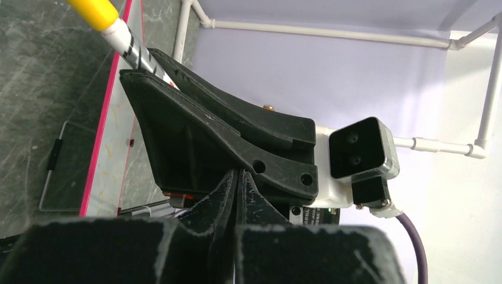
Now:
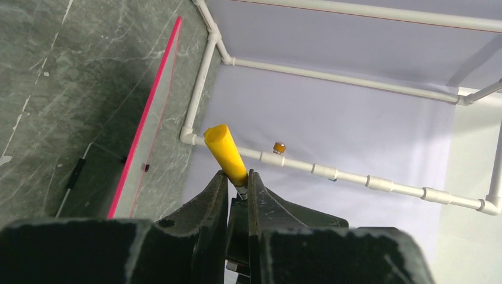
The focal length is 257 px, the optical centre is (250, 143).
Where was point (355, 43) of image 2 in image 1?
out of view
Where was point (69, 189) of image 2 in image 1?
[50, 170]
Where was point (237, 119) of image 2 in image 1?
[223, 86]
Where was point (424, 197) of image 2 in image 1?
[413, 147]
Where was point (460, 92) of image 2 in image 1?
[451, 35]
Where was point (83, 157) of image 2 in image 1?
[60, 137]
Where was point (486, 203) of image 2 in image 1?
[475, 147]
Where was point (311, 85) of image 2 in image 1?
[297, 42]
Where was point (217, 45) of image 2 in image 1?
[193, 6]
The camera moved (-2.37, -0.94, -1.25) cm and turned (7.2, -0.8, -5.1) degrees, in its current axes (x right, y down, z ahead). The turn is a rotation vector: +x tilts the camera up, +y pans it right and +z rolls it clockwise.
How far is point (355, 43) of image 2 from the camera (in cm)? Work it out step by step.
Same point in image 1: out of view, so can't triangulate
Estimated depth ≈ 79.4 cm
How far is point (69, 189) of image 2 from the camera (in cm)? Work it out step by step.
Same point in image 1: (50, 170)
Lens distortion: small
Corrected for the turn = (50, 170) rotated by (-7.2, 0.8, 5.1) degrees = (49, 185)
Disparity in x = 49 - 69 = -20 px
Pixels from centre = 49 - 250 = -201 px
Depth = (focal length · move right - pixels from centre · move ahead) / disparity = (257 · (-2.37) - (-201) · (-1.25)) / (-20) = (-609.09 - 251.25) / (-20) = -860.34 / (-20) = 43.0 cm
